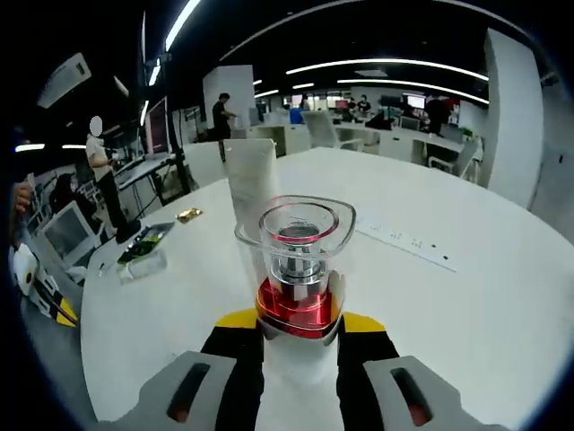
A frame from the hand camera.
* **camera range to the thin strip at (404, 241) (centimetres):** 29.4
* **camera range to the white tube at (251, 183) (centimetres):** 11.7
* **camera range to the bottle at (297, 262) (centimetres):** 6.6
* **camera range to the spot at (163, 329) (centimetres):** 17.7
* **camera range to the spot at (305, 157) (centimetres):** 78.7
